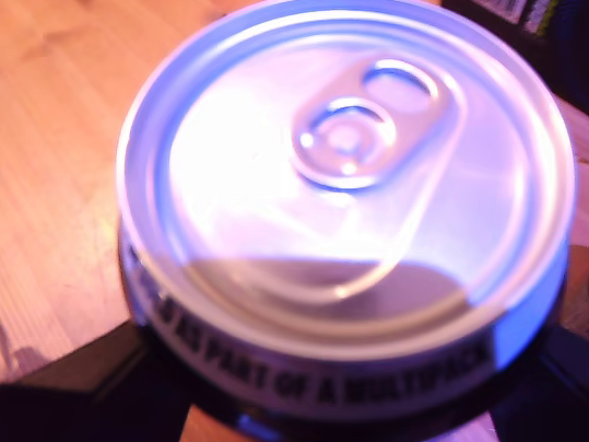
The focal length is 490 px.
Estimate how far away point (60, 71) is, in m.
0.415
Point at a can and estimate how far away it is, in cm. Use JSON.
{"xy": [345, 165], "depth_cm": 9.0}
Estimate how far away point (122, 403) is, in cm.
8.4
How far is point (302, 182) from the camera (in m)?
0.089
